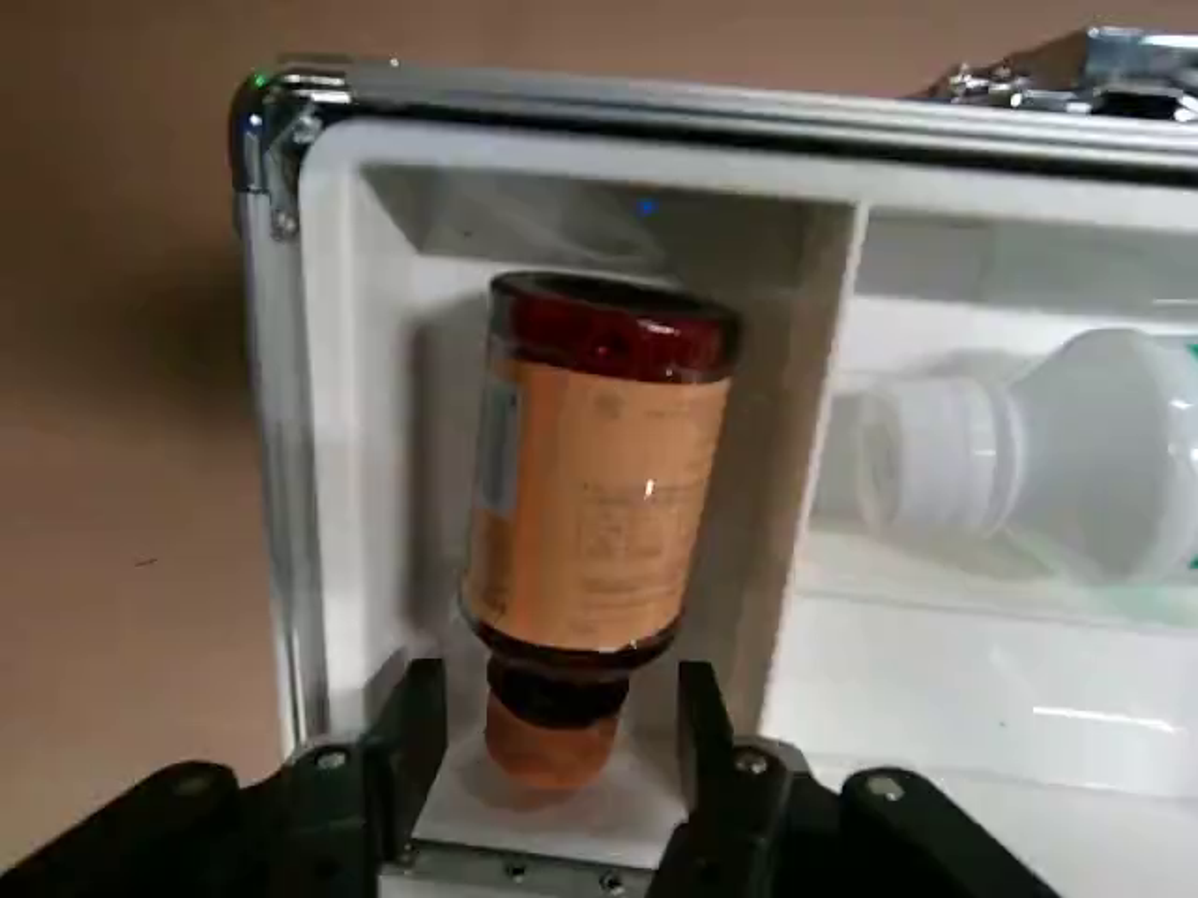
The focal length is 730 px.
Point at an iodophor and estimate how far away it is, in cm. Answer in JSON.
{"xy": [590, 507], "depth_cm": 11.8}
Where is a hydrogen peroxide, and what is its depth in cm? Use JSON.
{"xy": [1049, 470], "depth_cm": 11.5}
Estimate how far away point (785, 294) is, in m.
0.142
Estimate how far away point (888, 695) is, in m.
0.172
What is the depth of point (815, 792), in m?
0.107
